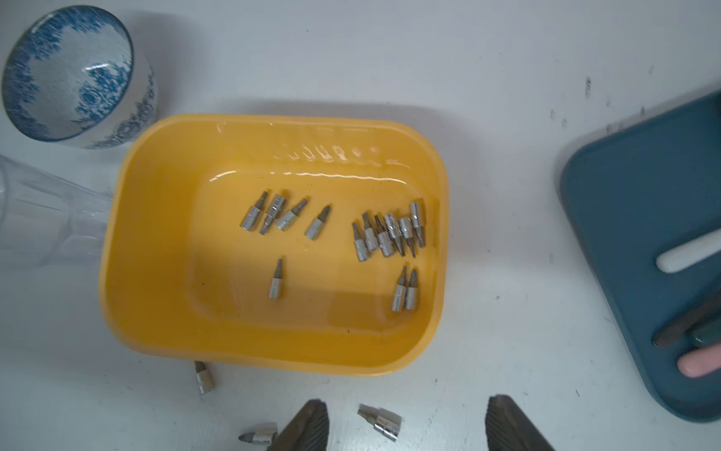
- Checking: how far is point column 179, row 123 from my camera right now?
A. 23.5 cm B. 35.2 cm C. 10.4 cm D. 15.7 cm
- A. 23.5 cm
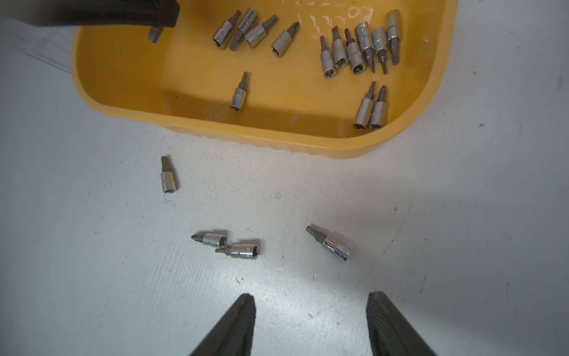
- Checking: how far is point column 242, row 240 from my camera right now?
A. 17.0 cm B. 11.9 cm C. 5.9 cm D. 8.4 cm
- A. 17.0 cm
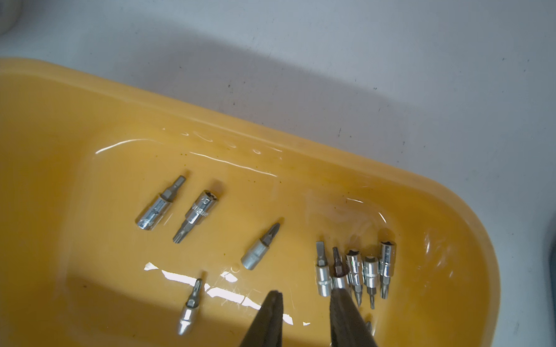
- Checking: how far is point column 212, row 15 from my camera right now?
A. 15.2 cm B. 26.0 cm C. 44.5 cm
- A. 15.2 cm
